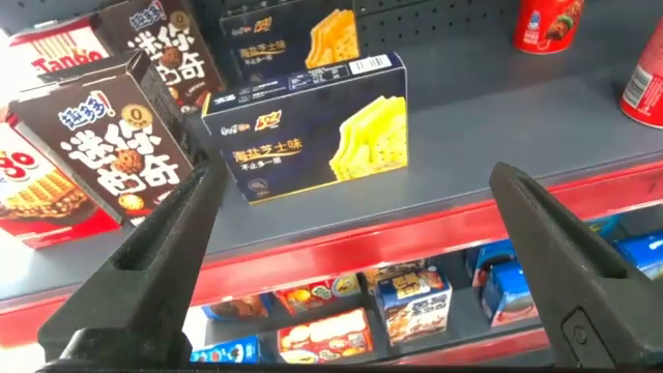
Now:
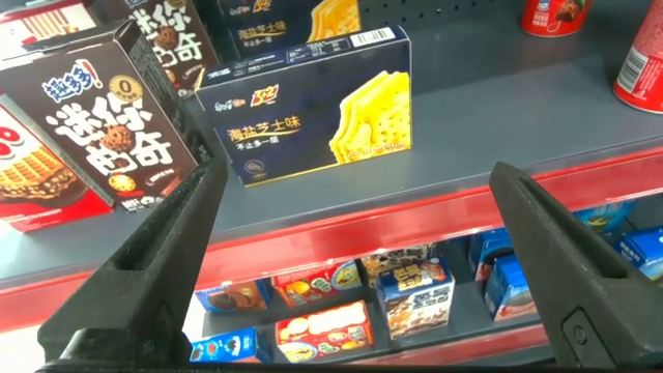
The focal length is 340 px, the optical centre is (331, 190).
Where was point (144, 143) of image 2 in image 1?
[153, 165]
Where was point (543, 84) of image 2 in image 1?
[533, 102]
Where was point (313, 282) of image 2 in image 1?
[314, 290]
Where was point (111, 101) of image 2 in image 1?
[122, 127]
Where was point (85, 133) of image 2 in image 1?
[97, 157]
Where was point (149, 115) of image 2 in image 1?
[158, 140]
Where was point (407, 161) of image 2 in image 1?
[404, 178]
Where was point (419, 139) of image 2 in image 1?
[415, 157]
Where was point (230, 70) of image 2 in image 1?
[235, 97]
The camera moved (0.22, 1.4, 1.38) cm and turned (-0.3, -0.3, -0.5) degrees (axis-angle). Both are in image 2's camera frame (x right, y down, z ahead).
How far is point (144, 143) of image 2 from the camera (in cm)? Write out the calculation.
Match in image 1: (153, 165)
Lens distortion: small
Without the rotation = (153, 165) rotated by (0.3, 0.3, 0.5) degrees = (155, 162)
Parallax in y = 162 - 143 = 19 px
Pixels from centre = 162 - 190 = -28 px
Depth = (focal length * move down - pixels from centre * move ahead) / parallax = (340 * 1.4 - (-28) * 1.38) / 19 = (476 - (-38.64)) / 19 = 514.64 / 19 = 27.1 cm
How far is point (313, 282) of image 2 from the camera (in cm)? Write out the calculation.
Match in image 1: (314, 290)
Lens distortion: small
Without the rotation = (314, 290) rotated by (0.3, 0.3, 0.5) degrees = (315, 288)
Parallax in y = 288 - 282 = 6 px, too small to triangulate
Depth ~ 63.4 cm
